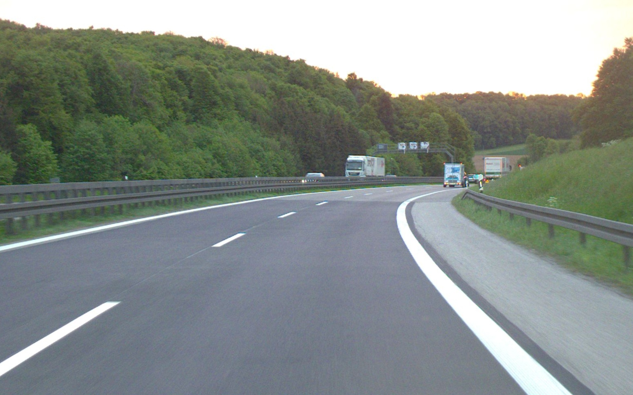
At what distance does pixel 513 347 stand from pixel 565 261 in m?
11.8

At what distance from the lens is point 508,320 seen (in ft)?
47.6

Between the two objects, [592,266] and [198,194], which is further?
[198,194]

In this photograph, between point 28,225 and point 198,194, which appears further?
point 198,194

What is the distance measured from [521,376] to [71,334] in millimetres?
4512

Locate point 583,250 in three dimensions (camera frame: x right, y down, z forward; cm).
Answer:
(449, 89, 2354)

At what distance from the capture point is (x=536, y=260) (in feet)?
79.1

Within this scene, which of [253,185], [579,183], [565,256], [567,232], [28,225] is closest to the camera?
[565,256]

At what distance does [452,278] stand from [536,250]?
7177 millimetres

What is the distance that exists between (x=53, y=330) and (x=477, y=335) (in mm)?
3945

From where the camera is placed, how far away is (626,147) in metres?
54.4

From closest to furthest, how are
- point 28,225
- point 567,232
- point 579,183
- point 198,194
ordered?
point 567,232, point 28,225, point 579,183, point 198,194

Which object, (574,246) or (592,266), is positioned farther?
(574,246)

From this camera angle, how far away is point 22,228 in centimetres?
3224

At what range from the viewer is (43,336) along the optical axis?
12.8 metres

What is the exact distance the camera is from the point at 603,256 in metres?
22.1

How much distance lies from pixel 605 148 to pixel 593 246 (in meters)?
39.9

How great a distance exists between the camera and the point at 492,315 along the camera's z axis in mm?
14942

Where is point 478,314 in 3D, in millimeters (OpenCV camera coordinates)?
(1734, 1246, 15039)

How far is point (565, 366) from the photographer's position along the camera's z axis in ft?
36.2

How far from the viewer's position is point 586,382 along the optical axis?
10.1 meters

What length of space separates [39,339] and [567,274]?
10.1 m

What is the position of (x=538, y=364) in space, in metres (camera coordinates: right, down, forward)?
(1.76, 1.32, 11.14)
